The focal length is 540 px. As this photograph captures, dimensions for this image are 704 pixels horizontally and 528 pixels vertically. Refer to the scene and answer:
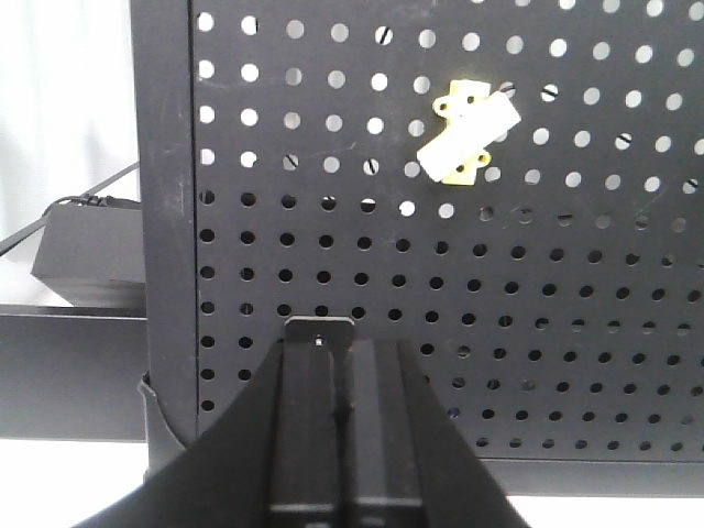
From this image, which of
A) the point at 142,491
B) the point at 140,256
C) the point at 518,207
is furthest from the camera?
the point at 140,256

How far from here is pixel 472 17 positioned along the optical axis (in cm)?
19.3

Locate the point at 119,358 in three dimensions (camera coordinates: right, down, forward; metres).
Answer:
(-0.107, 0.057, 0.265)

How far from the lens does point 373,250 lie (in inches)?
8.67

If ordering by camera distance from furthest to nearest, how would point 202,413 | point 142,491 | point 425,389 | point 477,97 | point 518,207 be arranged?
point 202,413
point 518,207
point 477,97
point 425,389
point 142,491

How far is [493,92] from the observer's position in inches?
7.93

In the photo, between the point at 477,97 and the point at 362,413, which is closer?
the point at 362,413

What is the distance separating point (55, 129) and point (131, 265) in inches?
29.89

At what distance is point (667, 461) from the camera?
26.1 centimetres

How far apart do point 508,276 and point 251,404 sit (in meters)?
0.163

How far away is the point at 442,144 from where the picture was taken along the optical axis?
194 millimetres

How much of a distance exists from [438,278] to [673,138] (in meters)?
0.105

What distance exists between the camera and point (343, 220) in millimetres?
216

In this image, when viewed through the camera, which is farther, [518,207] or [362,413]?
[518,207]

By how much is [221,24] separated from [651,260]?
0.193 metres

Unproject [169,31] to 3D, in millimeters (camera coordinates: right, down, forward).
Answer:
(-60, -73, 191)

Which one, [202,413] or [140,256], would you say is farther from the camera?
[140,256]

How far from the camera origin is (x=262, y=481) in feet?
0.223

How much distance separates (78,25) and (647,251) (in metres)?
0.893

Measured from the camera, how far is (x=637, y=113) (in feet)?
0.678

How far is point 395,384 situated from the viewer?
92 millimetres

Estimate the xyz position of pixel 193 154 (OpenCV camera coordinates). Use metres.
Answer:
(-0.055, -0.032, 0.204)

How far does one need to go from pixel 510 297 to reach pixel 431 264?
0.037 m
